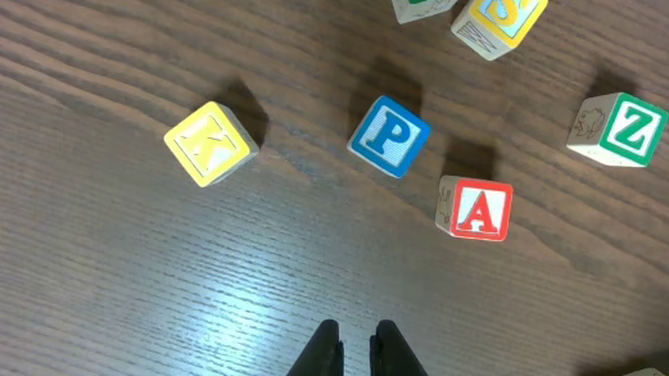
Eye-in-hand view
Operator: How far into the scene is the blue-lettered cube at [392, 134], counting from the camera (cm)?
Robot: Roughly 20.1 cm.
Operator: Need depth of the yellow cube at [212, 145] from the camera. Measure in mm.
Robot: Looks like 195 mm.
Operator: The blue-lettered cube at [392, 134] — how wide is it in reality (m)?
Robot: Best guess: 0.030 m.
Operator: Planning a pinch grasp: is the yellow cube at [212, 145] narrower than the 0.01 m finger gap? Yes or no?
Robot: No
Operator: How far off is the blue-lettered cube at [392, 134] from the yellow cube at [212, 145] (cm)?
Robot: approx 8.5 cm
